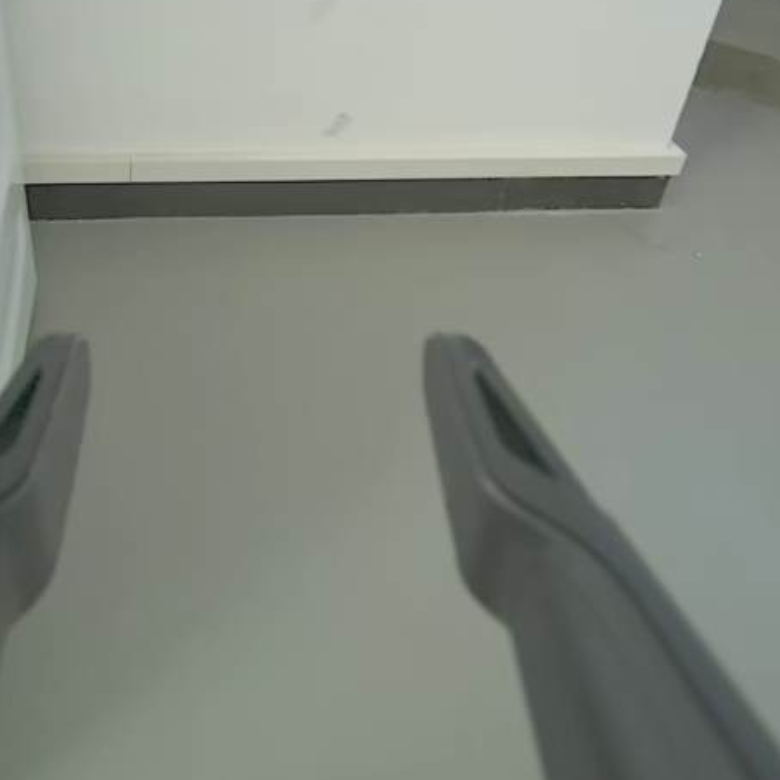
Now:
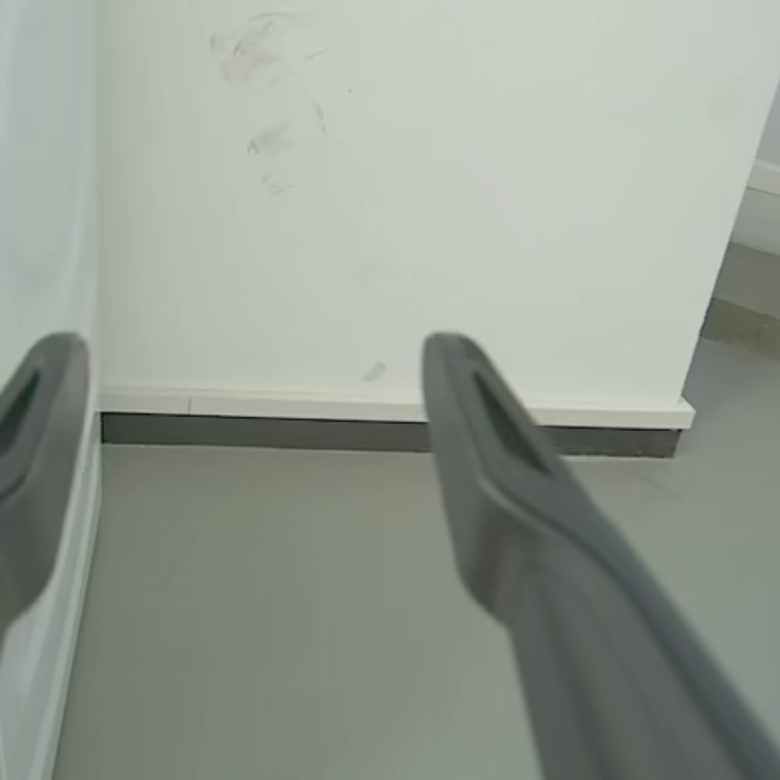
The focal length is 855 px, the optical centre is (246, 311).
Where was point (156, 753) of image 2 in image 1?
[103, 534]
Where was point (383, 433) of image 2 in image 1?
[350, 193]
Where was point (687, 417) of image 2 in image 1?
[677, 162]
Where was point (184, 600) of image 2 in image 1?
[129, 378]
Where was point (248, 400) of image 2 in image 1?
[193, 162]
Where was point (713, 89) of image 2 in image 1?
out of view
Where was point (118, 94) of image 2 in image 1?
out of view
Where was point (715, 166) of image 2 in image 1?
out of view
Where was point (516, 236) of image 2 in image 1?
out of view
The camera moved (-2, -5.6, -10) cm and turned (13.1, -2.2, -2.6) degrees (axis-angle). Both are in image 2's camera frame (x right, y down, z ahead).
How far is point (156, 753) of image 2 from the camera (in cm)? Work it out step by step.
Match in image 1: (103, 534)
Lens distortion: small
Corrected for the turn = (103, 534) rotated by (-13.1, 2.2, 2.6) degrees = (110, 751)
Disparity in x = 110 − 156 = -46 px
Pixels from centre = 110 − 246 = -136 px
Depth = (focal length × move right − pixels from centre × move ahead) ÷ disparity = (855 × (-2) − (-136) × (-10)) ÷ (-46) = (-1710 − 1360) ÷ (-46) = -3070 ÷ (-46) = 66.7 cm
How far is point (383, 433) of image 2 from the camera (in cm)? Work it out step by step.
Match in image 1: (350, 193)
Lens distortion: small
Corrected for the turn = (350, 193) rotated by (-13.1, 2.2, 2.6) degrees = (384, 395)
Disparity in y = 395 − 433 = -38 px
Pixels from centre = 395 − 311 = 84 px
Depth = (focal length × move down − pixels from centre × move ahead) ÷ disparity = (855 × (-5.6) − 84 × (-10)) ÷ (-38) = (-4788 − (-840)) ÷ (-38) = -3948 ÷ (-38) = 103.9 cm
